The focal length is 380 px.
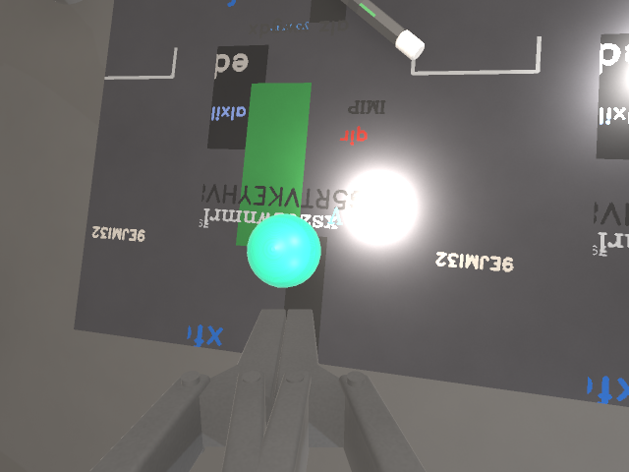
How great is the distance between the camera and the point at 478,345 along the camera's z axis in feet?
0.668

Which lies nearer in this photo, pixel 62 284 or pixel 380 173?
pixel 380 173

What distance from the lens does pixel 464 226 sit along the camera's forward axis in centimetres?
21.0

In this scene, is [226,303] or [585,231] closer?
[585,231]

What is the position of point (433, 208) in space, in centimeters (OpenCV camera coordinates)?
(6.7, -1.5, 21.4)

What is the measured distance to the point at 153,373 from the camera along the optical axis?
239 mm

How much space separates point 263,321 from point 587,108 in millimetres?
201

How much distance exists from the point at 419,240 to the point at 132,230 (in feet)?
0.594

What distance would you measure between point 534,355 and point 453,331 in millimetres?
41

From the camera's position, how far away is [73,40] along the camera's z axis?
271mm

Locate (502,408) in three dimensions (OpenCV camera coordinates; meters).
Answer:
(0.098, 0.090, 0.199)

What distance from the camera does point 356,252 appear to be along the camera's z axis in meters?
0.220

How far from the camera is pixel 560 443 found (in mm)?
193

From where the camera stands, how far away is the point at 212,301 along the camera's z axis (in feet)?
0.771

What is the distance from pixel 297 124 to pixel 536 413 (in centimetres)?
20.5

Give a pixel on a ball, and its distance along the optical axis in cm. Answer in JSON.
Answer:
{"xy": [283, 251], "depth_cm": 18.8}

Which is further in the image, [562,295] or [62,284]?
[62,284]

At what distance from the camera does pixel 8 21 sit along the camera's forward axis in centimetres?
28.4
